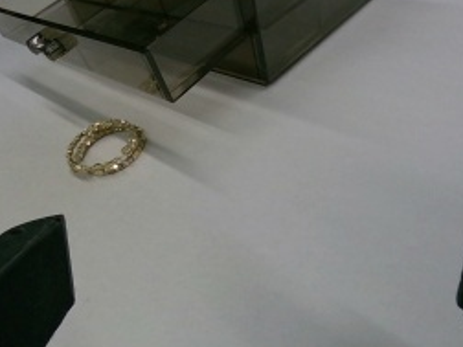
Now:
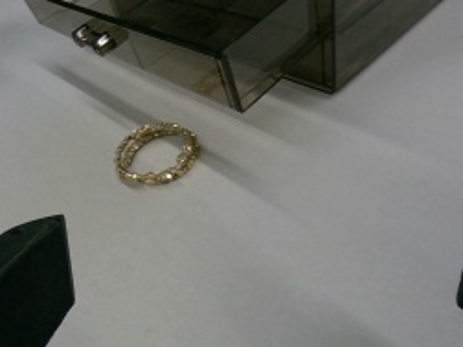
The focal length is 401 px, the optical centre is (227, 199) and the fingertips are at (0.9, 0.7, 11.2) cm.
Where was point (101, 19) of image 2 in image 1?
[55, 28]
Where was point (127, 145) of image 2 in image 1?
[79, 141]
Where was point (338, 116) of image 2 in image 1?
[273, 105]
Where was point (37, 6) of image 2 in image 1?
[1, 21]
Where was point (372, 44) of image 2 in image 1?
[303, 39]
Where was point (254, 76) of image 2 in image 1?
[185, 69]
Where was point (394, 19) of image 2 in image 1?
[323, 15]
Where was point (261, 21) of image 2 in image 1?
[183, 19]
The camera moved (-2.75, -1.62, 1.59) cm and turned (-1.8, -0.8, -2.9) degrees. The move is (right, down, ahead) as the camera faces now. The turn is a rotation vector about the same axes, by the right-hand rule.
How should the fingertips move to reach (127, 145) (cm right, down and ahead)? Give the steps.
Match in image 1: (79, 141)
Lens distortion: small
With the camera's turn undone = (79, 141) rotated by (1.8, 0.8, 2.9) degrees = (88, 121)
Disparity in x = 88 - 127 = -39 px
Pixels from centre = 88 - 227 = -139 px
Depth = (focal length * move right - pixels from centre * move ahead) / disparity = (401 * (-2.75) - (-139) * 1.59) / (-39) = (-1102.75 - (-221.01)) / (-39) = -881.74 / (-39) = 22.6 cm
Right of the camera = (x - centre x) * depth / focal length = (127 - 227) * 22.6 / 401 = -5.6 cm
Down from the camera = (y - centre y) * depth / focal length = (145 - 199) * 22.6 / 401 = -3.0 cm
From the fingertips = (right, down, depth) - fingertips = (-5.6, -3.0, 22.6) - (0.9, 0.7, 11.2) = (-6.5, -3.7, 11.4) cm
If I closed now, would that point be between the fingertips? no
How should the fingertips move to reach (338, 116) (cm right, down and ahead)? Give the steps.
Match in image 1: (273, 105)
Lens distortion: small
With the camera's turn undone = (273, 105) rotated by (1.8, 0.8, 2.9) degrees = (284, 94)
Disparity in x = 284 - 338 = -54 px
Pixels from centre = 284 - 227 = 57 px
Depth = (focal length * move right - pixels from centre * move ahead) / disparity = (401 * (-2.75) - 57 * 1.59) / (-54) = (-1102.75 - 90.63) / (-54) = -1193.38 / (-54) = 22.1 cm
Right of the camera = (x - centre x) * depth / focal length = (338 - 227) * 22.1 / 401 = 6.1 cm
Down from the camera = (y - centre y) * depth / focal length = (116 - 199) * 22.1 / 401 = -4.6 cm
From the fingertips = (right, down, depth) - fingertips = (6.1, -4.6, 22.1) - (0.9, 0.7, 11.2) = (5.2, -5.3, 10.9) cm
If I closed now, would that point be between the fingertips? no
